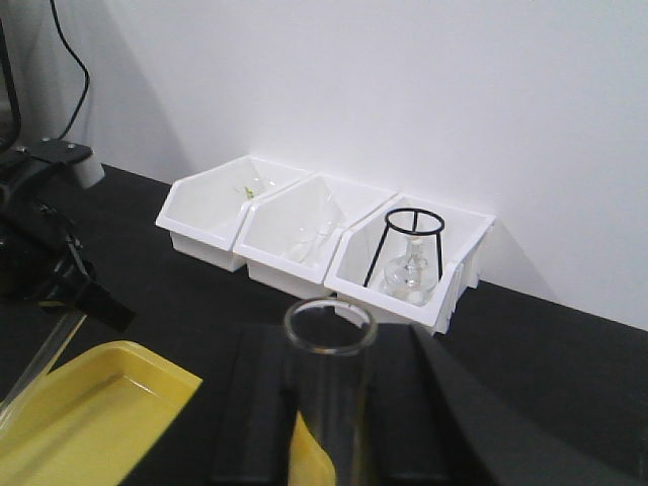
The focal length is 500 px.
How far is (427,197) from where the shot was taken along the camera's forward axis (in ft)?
2.653

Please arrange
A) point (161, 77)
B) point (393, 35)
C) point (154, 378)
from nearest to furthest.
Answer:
point (154, 378), point (393, 35), point (161, 77)

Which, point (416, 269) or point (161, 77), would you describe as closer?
point (416, 269)

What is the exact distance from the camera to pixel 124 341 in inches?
22.99

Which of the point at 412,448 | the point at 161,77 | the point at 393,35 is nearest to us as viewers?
the point at 412,448

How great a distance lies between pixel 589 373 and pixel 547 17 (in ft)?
1.467

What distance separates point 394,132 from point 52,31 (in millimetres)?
855

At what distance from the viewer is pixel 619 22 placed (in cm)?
59.7

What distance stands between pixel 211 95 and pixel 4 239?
27.12 inches

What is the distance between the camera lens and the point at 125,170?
1183 millimetres

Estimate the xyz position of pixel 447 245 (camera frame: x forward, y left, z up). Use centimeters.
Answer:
(76.2, -18.5, -2.7)

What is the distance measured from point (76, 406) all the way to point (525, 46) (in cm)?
69.0

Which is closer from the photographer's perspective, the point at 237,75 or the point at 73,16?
the point at 237,75

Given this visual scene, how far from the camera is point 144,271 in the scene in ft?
2.578

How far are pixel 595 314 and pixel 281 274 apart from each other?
1.513ft

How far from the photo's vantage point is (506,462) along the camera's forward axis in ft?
0.216

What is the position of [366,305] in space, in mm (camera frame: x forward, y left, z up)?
(646, -53, -101)

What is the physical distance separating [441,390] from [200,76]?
967mm

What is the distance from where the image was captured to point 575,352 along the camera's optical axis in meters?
0.656

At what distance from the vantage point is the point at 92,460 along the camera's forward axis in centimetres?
47.9

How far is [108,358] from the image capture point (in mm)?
572

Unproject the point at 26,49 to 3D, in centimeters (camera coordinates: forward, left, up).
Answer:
(120.5, 71.7, 43.0)

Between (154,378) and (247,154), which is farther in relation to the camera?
(247,154)
